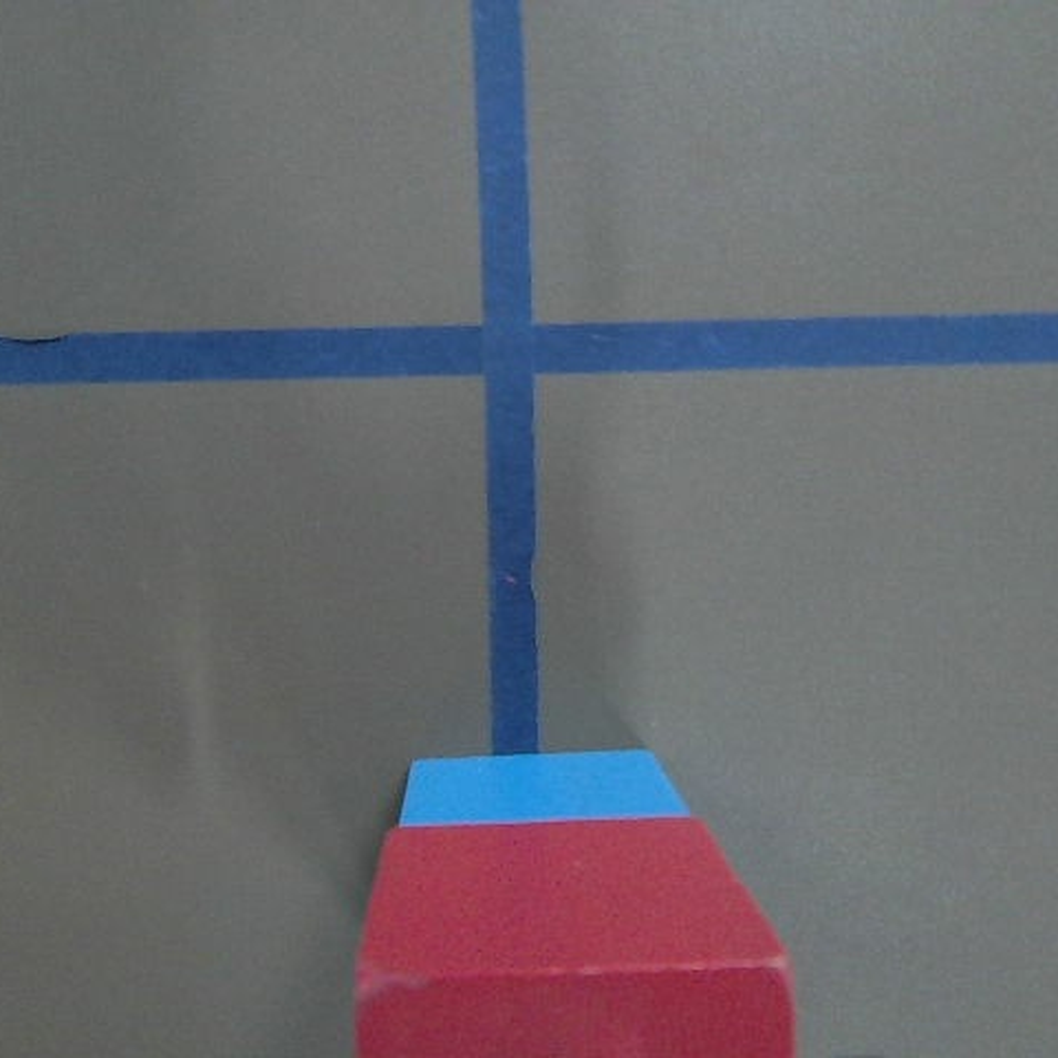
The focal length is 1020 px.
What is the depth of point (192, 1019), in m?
0.22
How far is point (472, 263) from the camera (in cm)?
20.6
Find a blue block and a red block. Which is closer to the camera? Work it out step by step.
Blue block: at (618, 783), depth ≈ 18.8 cm
Red block: at (602, 937), depth ≈ 12.7 cm
Compare the depths: 12.7 < 18.8
Answer: red block
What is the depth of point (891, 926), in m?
0.22
